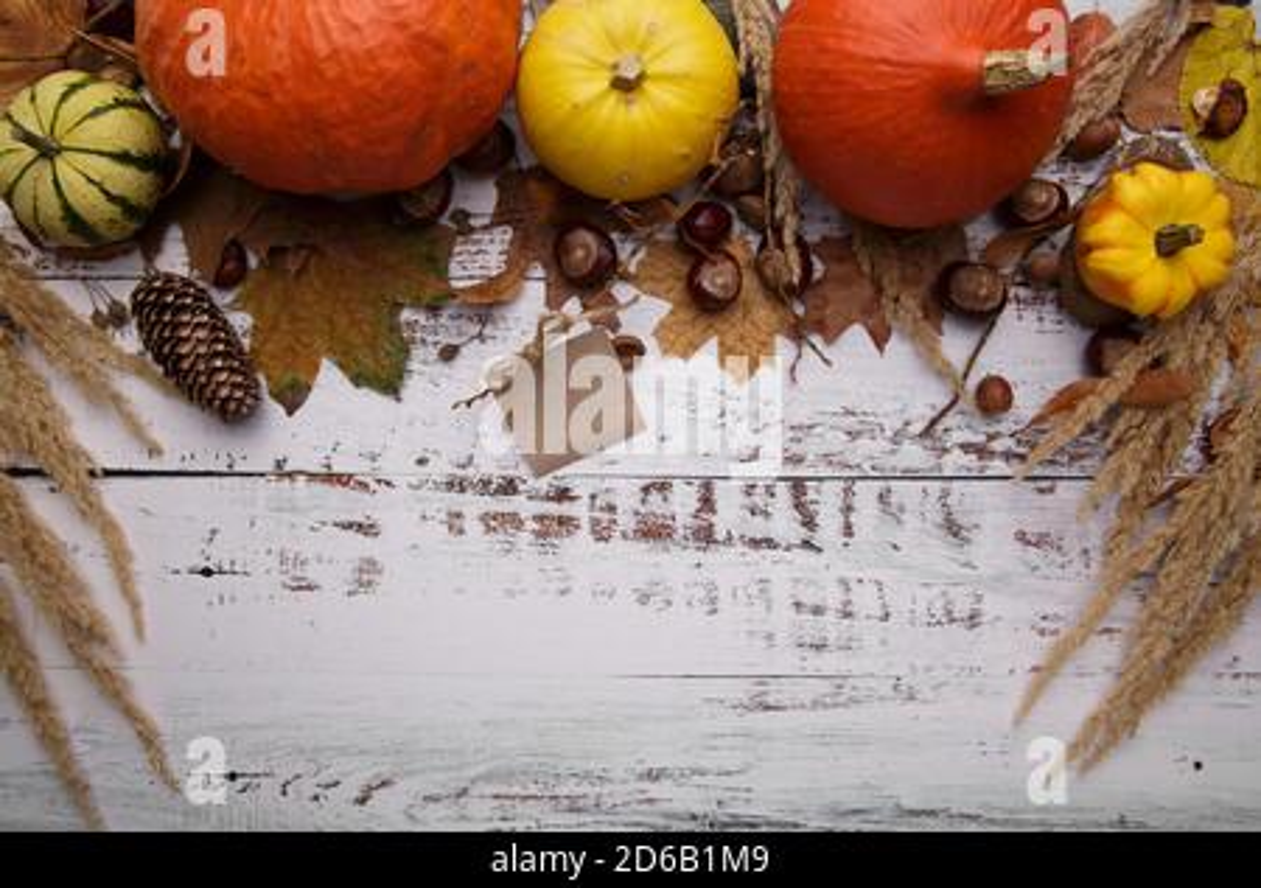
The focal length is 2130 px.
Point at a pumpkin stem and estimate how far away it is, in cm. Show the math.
Position in the image: (1018, 71)
Edge pixels: (984, 77), (1060, 65)
Span in the image = sqrt((1060 - 984)**2 + (77 - 65)**2) = 77 px
Real span ~ 3.4 cm
Depth = focal length * real span / span in the image = 2130 * 3.4 / 77 = 94.1 cm
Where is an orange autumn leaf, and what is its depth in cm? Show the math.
Position in the image: (844, 298)
Edge pixels: (825, 239), (878, 348)
Span in the image = sqrt((878 - 825)**2 + (348 - 239)**2) = 121 px
Real span ~ 6.0 cm
Depth = focal length * real span / span in the image = 2130 * 6.0 / 121 = 105.6 cm
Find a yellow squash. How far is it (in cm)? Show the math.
Position in the image: (1155, 239)
Edge pixels: (1083, 275), (1228, 205)
Span in the image = sqrt((1228 - 1083)**2 + (275 - 205)**2) = 161 px
Real span ~ 7.6 cm
Depth = focal length * real span / span in the image = 2130 * 7.6 / 161 = 100.5 cm
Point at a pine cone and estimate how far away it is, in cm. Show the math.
Position in the image: (194, 345)
Edge pixels: (147, 278), (247, 415)
Span in the image = sqrt((247 - 147)**2 + (415 - 278)**2) = 170 px
Real span ~ 8.2 cm
Depth = focal length * real span / span in the image = 2130 * 8.2 / 170 = 102.7 cm
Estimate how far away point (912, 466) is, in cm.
105.9
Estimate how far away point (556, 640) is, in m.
1.055
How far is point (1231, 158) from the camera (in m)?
1.054
